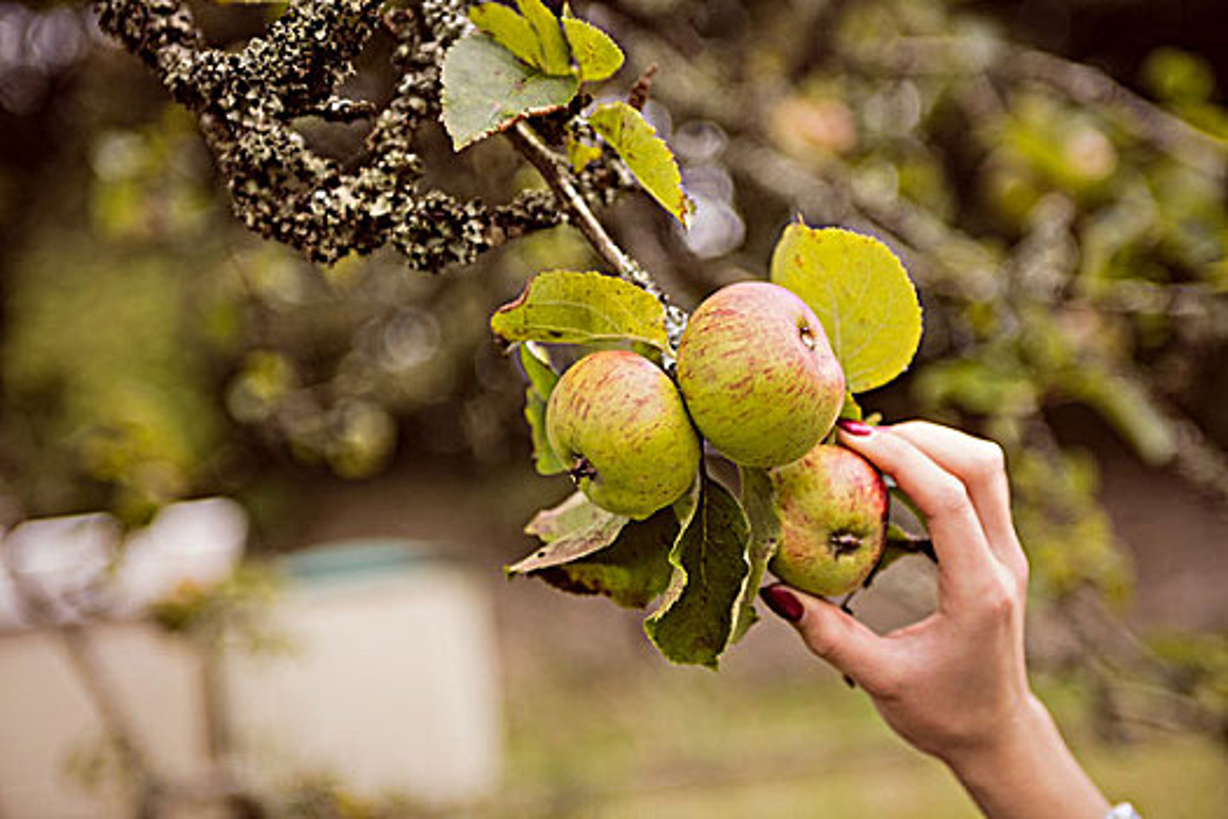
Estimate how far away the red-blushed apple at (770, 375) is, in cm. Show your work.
Opposite edges: (762, 281), (764, 470)
Real span: about 9.3 cm
Span in the image = sqrt((764 - 762)^2 + (470 - 281)^2) = 189 px
Focal length: about 1090 px
Depth = focal length * real span / span in the image = 1090 * 9.3 / 189 = 53.6 cm
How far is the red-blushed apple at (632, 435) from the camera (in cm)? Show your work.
Opposite edges: (575, 362), (674, 503)
Real span: about 8.4 cm
Span in the image = sqrt((674 - 575)^2 + (503 - 362)^2) = 172 px
Depth = focal length * real span / span in the image = 1090 * 8.4 / 172 = 53.2 cm
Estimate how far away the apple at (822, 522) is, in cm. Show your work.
Opposite edges: (828, 444), (828, 600)
Real span: about 8.8 cm
Span in the image = 600 - 444 = 156 px
Depth = focal length * real span / span in the image = 1090 * 8.8 / 156 = 61.5 cm
